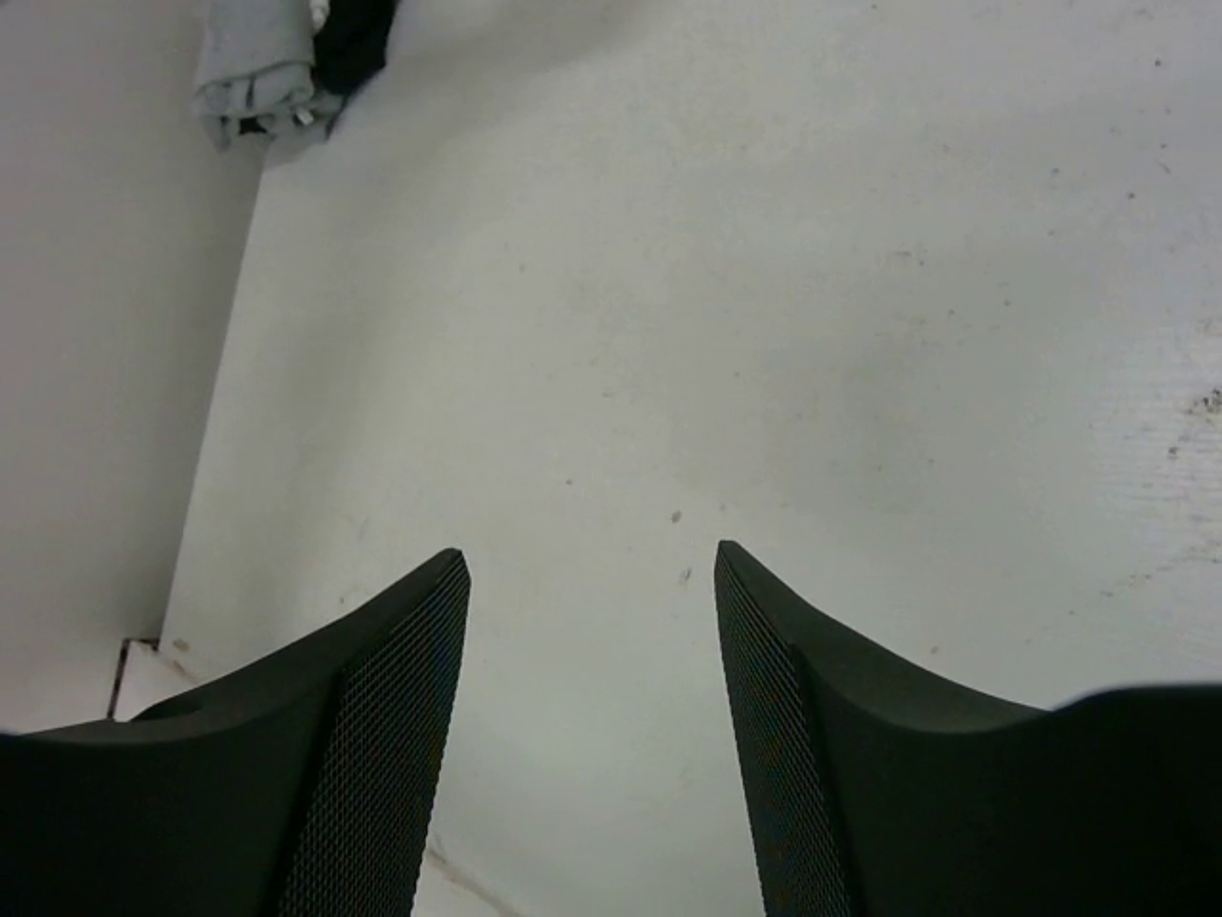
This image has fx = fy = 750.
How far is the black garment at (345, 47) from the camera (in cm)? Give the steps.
Real size ≈ 5.3 cm
Opposite edges: (316, 47), (384, 47)
Apparent size = 384 − 316 = 68 px
Distance = focal length × real size / apparent size = 750 × 5.3 / 68 = 58.5 cm
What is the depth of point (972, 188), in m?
0.28
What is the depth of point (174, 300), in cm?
71.4
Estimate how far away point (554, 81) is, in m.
0.45
